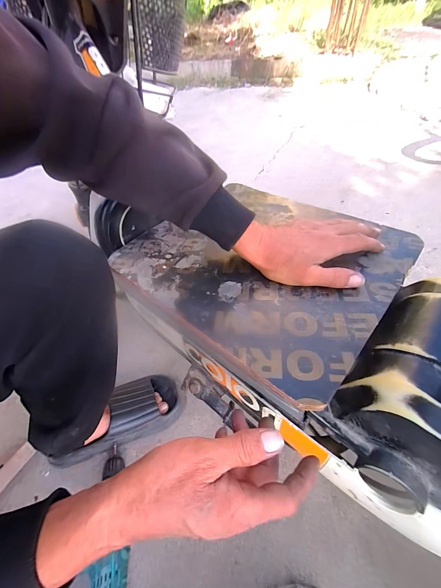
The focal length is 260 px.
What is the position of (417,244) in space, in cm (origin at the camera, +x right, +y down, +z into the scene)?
(26.0, -6.6, 34.1)

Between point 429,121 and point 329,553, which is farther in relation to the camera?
point 429,121

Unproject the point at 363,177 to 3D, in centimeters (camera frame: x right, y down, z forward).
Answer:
(66.5, -54.2, 119.7)

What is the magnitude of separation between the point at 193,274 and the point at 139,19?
421 mm

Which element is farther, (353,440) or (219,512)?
(353,440)

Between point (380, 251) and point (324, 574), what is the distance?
48.7 centimetres

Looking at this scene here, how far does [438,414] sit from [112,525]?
0.795 ft

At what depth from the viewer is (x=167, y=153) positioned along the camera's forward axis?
0.264m

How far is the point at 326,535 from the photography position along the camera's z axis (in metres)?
0.421

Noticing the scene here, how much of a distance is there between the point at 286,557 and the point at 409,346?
1.359 ft

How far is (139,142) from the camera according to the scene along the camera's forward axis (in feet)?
0.824

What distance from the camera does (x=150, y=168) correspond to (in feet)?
0.862

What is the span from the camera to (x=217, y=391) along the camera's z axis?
41.4 centimetres

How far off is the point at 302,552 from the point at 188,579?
0.183m

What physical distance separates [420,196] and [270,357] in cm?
119.1

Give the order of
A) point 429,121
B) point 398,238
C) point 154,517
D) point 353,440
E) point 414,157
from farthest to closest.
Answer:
point 429,121
point 414,157
point 398,238
point 353,440
point 154,517

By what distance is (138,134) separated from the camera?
24.9 cm

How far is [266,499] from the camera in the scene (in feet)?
0.610

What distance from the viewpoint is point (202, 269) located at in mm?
349

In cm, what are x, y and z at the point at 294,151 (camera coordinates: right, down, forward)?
(41.5, -79.9, 144.1)

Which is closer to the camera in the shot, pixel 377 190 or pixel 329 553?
pixel 329 553

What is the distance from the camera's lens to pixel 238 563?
0.406 metres

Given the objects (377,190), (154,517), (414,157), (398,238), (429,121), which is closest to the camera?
(154,517)
